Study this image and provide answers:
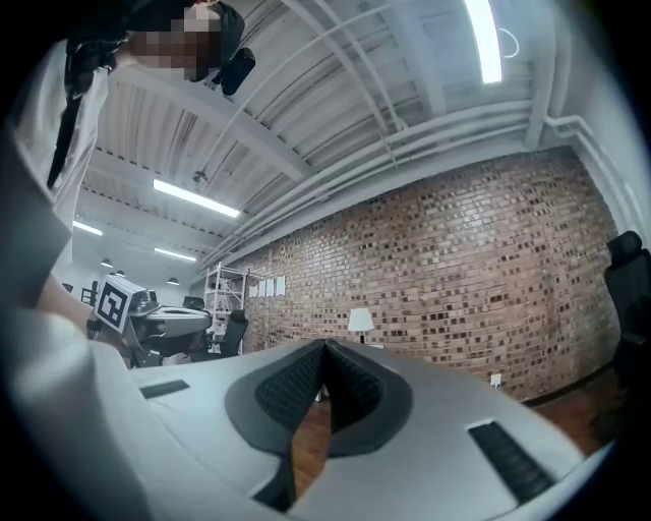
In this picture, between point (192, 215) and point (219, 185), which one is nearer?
point (219, 185)

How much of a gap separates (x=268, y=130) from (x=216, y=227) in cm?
270.6

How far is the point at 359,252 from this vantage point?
161.9 cm

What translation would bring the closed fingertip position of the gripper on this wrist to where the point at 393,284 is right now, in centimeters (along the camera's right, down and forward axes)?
(64.4, 17.9, 122.8)

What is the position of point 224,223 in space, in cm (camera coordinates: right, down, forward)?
(-217.0, -78.3, 294.6)

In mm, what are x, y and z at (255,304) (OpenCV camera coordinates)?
(-1232, 820, 2573)

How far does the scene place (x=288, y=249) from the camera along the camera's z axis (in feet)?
7.706

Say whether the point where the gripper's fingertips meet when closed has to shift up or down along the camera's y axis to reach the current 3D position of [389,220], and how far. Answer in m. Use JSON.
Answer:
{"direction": "up", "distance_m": 0.459}

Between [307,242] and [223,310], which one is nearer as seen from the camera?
[307,242]

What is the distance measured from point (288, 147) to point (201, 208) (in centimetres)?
200.1

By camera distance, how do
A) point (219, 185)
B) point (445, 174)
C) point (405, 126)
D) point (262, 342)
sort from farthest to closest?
point (262, 342) → point (219, 185) → point (445, 174) → point (405, 126)

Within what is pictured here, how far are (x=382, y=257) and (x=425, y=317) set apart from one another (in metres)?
0.672

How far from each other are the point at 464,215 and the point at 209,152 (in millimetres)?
2831

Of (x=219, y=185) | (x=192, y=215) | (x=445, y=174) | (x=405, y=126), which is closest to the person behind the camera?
(x=405, y=126)

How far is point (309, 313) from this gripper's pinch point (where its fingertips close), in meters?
1.829

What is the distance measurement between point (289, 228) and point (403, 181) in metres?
1.759

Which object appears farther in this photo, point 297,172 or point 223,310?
point 223,310

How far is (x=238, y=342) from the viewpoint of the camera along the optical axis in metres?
1.654

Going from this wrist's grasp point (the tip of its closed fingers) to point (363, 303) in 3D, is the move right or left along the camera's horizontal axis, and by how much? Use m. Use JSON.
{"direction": "right", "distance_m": 0.399}

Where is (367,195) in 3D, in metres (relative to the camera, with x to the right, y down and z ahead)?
(0.512, -0.747, 1.689)

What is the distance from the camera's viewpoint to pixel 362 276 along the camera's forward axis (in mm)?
1538

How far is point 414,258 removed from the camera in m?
1.267

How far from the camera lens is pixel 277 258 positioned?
2473 millimetres

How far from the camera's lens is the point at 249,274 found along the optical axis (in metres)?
2.942

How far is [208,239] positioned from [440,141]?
4677 mm

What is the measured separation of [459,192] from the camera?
109.8 centimetres

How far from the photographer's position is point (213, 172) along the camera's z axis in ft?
5.565
